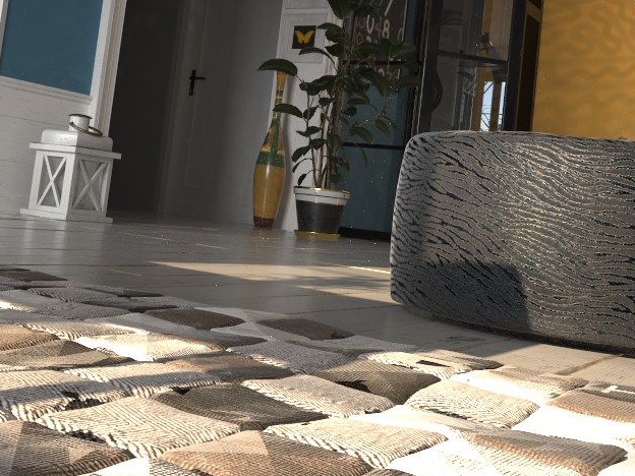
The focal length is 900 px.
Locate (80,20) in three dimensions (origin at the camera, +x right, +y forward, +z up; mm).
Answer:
(-1148, 4310, 1050)

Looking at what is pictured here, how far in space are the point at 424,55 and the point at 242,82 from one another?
6.59 feet

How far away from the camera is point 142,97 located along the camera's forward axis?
736 cm

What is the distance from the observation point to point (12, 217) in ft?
12.2

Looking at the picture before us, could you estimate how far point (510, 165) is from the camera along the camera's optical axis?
1446mm

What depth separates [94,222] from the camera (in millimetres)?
4112

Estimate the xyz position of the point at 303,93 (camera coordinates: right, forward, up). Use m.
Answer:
(-0.10, 6.25, 1.01)

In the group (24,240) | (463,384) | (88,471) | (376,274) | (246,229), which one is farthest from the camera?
(246,229)

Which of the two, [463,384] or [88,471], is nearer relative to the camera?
[88,471]

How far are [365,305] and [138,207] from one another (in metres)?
5.79

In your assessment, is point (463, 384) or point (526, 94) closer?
point (463, 384)

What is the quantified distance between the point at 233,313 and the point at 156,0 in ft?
21.6

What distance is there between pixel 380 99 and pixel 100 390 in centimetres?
554

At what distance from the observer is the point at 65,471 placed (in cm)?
51

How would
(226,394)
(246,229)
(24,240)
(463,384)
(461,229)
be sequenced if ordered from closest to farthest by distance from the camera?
(226,394) < (463,384) < (461,229) < (24,240) < (246,229)

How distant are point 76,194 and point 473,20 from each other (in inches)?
109

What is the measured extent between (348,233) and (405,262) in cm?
456

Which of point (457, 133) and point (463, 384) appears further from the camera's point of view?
point (457, 133)

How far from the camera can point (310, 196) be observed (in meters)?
5.43

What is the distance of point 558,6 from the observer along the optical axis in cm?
815

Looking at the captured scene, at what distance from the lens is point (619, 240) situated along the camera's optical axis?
138 centimetres

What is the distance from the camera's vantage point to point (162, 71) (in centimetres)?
726

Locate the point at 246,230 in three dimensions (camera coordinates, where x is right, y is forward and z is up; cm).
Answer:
(-41, 528, 5)
